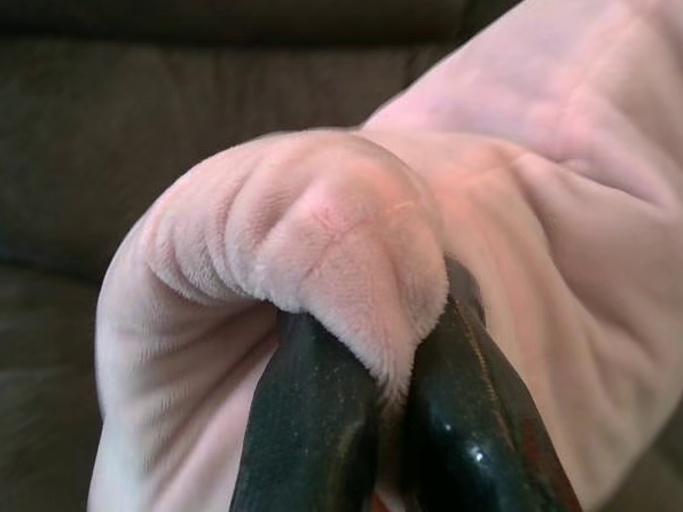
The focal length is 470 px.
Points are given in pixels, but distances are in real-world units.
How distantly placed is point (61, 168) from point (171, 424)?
0.396 metres

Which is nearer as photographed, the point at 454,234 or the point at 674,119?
the point at 454,234

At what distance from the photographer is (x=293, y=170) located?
0.069 metres

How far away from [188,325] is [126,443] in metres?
0.034

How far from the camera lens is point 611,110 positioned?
0.143 metres

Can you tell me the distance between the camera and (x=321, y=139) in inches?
2.94

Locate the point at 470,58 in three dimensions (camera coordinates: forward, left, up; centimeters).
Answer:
(17.2, -4.8, 7.3)

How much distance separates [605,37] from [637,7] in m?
0.015

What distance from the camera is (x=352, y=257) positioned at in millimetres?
62

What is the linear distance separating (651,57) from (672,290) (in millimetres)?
75

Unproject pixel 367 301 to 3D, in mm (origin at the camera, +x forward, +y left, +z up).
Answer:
(61, -3, -6)

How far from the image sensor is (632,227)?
127 millimetres

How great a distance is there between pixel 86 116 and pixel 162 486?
0.412 metres

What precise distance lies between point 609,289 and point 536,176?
0.036 meters

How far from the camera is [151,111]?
44.9 centimetres

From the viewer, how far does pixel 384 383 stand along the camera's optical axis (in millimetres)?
60

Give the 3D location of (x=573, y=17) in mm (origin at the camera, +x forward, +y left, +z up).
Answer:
(159, -80, 82)

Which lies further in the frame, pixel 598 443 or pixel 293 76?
pixel 293 76

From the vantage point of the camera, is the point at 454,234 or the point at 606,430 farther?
the point at 606,430

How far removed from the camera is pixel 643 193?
0.438 feet

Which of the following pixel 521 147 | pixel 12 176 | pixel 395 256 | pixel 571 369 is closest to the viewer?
pixel 395 256

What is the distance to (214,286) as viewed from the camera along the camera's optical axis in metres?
0.079

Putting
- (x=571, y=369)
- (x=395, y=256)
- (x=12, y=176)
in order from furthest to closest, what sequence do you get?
(x=12, y=176) > (x=571, y=369) > (x=395, y=256)
